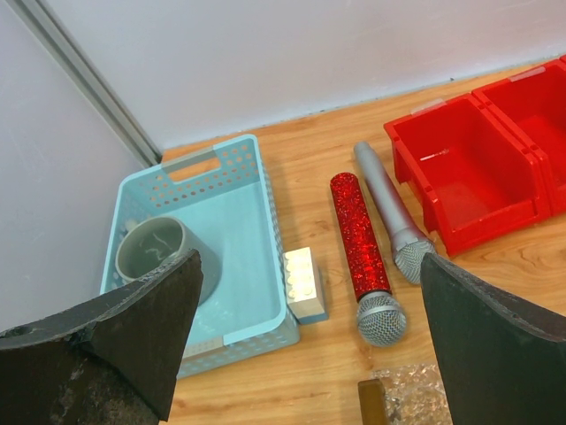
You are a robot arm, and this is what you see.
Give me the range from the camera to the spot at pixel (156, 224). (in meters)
0.492
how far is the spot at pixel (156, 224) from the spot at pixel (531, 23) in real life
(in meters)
0.624
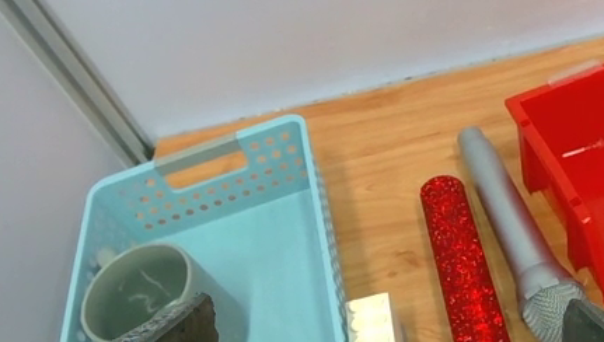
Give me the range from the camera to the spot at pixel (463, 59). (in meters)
0.668
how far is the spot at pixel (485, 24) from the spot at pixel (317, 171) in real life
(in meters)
0.272
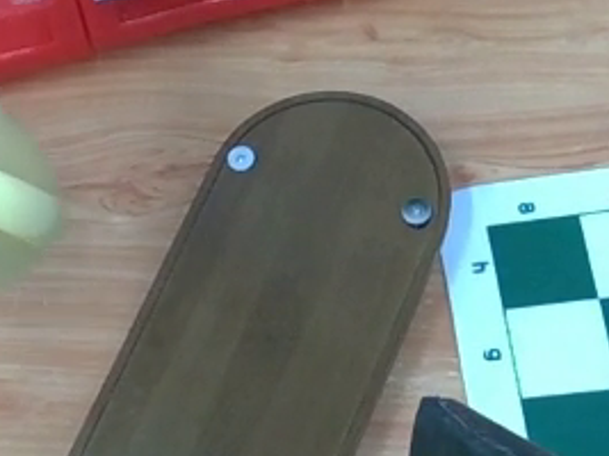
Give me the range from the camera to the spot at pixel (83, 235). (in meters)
0.439
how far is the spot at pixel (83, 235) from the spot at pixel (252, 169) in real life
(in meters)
0.086
